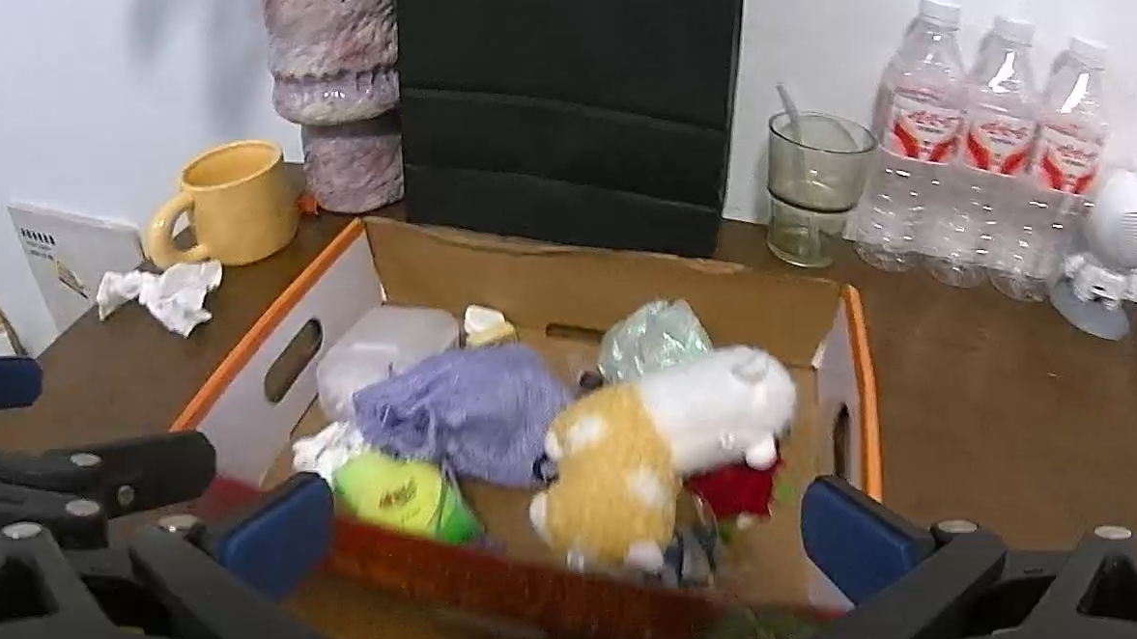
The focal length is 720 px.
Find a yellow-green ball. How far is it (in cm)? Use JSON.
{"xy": [400, 493], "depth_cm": 33.4}
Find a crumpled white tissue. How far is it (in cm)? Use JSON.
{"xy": [168, 295], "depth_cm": 50.5}
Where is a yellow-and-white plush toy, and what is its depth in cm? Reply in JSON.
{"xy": [646, 445], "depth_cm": 31.5}
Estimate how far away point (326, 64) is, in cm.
52.8
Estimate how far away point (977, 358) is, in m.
0.470
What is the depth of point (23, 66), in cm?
81.8
